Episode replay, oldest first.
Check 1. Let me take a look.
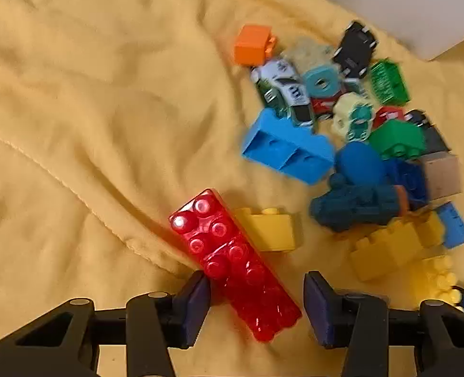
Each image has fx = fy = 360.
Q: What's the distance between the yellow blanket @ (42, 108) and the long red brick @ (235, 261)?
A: 4.8 inches
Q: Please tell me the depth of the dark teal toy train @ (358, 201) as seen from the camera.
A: 7.7 inches
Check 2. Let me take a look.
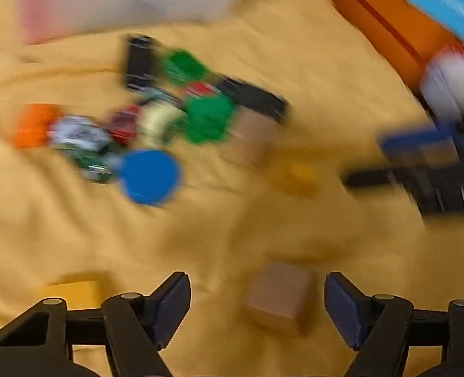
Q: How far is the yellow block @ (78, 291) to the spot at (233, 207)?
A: 4.4 inches
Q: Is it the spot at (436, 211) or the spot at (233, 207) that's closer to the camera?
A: The spot at (436, 211)
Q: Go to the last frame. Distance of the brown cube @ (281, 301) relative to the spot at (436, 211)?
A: 3.6 inches
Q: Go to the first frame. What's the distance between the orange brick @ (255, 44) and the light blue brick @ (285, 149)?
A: 2.9 inches
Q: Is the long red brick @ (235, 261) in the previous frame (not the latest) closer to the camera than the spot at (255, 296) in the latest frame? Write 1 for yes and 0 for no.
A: 1
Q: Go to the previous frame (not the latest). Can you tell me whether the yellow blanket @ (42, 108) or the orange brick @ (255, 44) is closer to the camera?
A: The yellow blanket
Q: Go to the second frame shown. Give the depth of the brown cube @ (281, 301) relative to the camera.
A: 7.1 inches
